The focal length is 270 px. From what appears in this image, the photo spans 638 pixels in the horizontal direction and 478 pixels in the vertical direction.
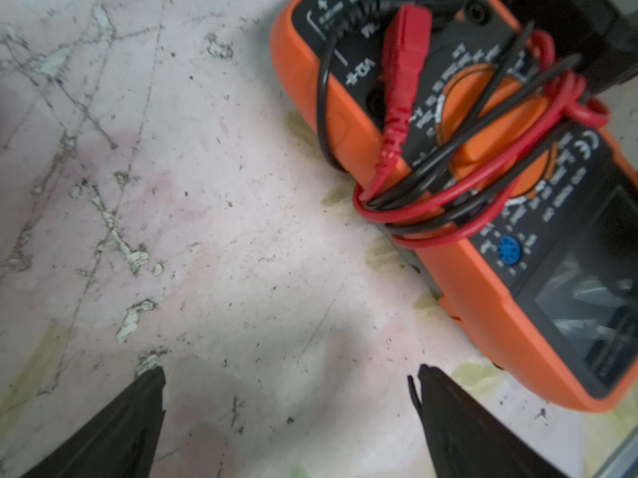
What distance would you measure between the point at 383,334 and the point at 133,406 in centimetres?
9.9

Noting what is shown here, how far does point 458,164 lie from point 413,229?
0.077 feet

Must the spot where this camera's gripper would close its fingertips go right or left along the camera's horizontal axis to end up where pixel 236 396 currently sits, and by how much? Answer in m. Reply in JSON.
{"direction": "left", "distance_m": 0.024}

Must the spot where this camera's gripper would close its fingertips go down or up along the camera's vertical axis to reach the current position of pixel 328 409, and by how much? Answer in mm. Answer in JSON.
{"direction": "down", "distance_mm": 21}

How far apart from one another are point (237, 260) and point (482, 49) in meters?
0.115

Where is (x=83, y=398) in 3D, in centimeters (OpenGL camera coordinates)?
(-8.7, -5.5, -9.1)

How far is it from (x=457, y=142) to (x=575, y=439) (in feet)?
0.565

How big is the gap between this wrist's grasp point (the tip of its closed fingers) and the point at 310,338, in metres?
0.024

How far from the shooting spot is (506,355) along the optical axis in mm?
104

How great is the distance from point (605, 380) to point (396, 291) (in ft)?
0.226

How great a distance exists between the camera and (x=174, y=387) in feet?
0.331

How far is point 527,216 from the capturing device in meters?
0.097

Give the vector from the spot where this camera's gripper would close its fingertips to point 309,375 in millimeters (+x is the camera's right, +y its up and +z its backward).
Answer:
(5, -7, -21)

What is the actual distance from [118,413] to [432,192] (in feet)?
0.356

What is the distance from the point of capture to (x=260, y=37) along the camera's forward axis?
0.116 m

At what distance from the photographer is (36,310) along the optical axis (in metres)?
0.088

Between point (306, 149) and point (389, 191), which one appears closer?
point (389, 191)

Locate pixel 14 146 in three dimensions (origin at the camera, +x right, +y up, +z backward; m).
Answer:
(-0.112, 0.032, -0.087)

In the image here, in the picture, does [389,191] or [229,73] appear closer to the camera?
[389,191]

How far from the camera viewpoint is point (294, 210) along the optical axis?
0.118m

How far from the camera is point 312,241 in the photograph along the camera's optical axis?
0.392 ft

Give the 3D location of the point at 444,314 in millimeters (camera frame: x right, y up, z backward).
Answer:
(60, -34, -138)

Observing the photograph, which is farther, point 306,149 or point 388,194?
point 306,149

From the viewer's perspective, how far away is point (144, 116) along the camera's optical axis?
3.95 inches

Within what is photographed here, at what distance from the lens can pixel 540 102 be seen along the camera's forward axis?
0.094 m
